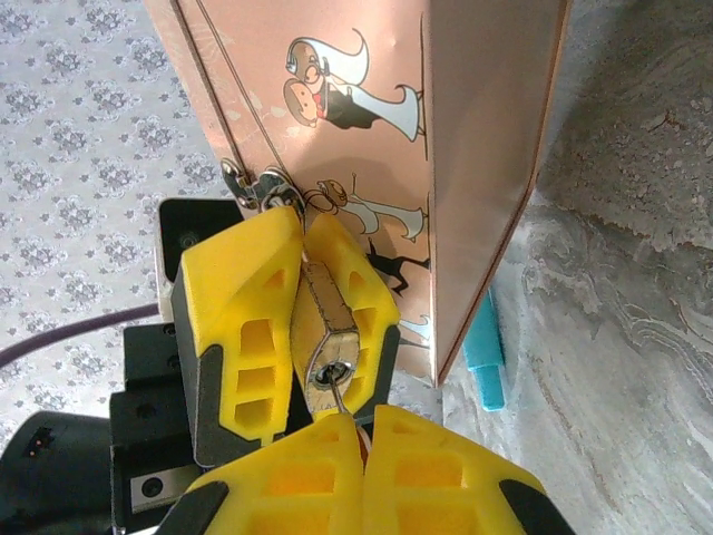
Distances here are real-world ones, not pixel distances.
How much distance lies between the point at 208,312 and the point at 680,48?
0.201 meters

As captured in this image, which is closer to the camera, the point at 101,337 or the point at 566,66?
the point at 566,66

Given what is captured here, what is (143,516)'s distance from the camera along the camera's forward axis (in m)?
0.131

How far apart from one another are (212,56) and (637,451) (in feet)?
0.800

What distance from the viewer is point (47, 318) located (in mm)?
671

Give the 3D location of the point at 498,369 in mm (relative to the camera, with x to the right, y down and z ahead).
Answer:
(123, 89, 381)

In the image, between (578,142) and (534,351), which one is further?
(534,351)

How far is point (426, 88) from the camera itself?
0.095 meters

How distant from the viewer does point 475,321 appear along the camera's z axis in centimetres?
39.4

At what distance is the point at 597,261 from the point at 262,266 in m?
0.200

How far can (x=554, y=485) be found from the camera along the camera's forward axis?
0.971 ft

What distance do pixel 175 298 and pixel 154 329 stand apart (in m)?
0.034

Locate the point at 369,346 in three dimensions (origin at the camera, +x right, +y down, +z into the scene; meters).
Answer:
(0.003, 0.023, 0.127)

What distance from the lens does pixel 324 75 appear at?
0.103 metres

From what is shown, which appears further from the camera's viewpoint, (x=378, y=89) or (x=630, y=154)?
(x=630, y=154)

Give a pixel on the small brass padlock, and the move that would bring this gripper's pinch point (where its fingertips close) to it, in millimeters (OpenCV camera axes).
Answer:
[323, 323], offset (-9, -23, 4)

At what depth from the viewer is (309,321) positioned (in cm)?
10.4

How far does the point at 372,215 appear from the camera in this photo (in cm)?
12.9
